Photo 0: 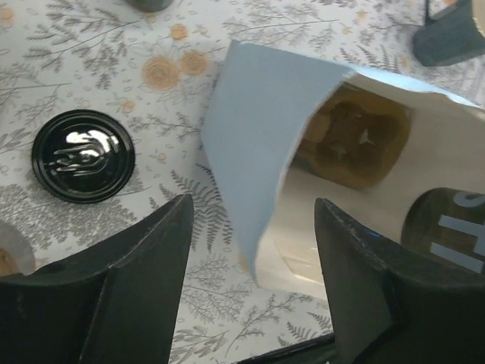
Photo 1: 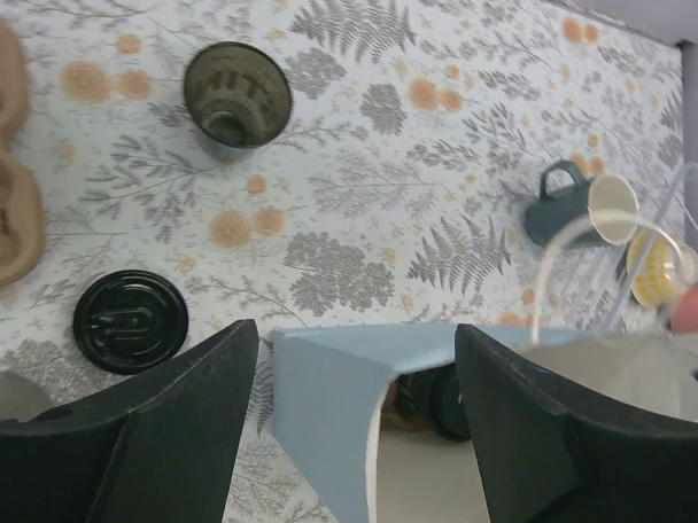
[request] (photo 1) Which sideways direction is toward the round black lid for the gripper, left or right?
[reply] Left.
